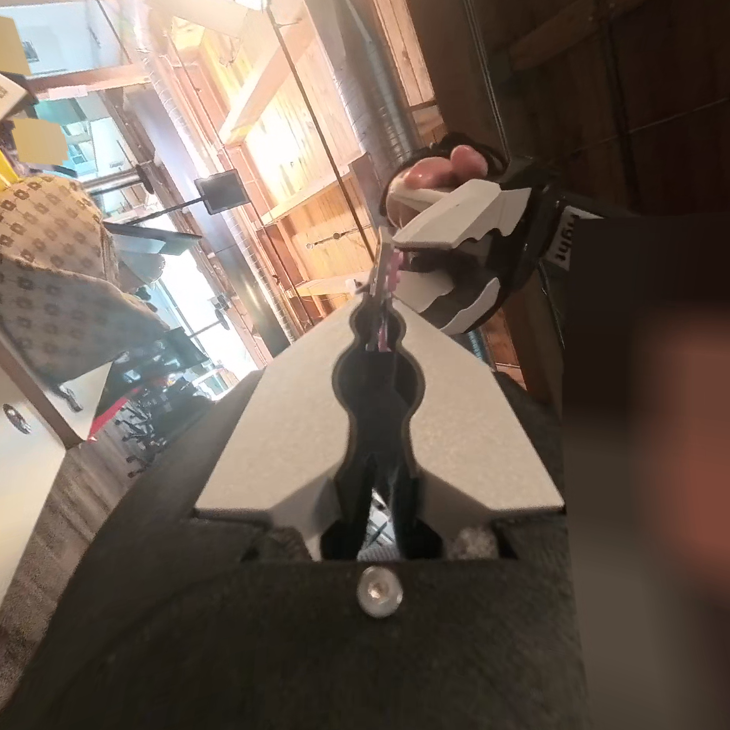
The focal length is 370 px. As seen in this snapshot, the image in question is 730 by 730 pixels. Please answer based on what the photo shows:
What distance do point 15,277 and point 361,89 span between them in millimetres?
2444

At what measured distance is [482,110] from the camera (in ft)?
7.017

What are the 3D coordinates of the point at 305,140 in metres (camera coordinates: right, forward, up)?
(-0.704, 4.362, 2.733)

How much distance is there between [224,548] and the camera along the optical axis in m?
0.062

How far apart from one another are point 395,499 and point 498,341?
12.275ft

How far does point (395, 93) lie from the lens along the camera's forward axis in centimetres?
223.1

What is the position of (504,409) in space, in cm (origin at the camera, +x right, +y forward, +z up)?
(3.2, 8.3, -1.0)

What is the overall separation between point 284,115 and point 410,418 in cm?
541.8

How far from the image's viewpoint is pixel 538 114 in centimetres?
229.5

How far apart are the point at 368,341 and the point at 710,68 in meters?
2.641

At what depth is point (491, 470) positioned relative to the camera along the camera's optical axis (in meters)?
0.071

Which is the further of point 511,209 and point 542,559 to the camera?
point 511,209

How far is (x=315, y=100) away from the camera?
3.846m

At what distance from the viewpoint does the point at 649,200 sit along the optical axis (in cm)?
208.3

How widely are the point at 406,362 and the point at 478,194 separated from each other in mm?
103

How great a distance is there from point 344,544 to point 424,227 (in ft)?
0.479

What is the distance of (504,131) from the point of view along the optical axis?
7.273 feet

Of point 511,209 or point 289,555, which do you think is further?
point 511,209

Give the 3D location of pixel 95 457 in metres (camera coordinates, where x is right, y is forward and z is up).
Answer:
(-2.274, 3.389, -0.762)

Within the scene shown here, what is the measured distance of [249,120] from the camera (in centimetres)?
478.8

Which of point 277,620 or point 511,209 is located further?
point 511,209
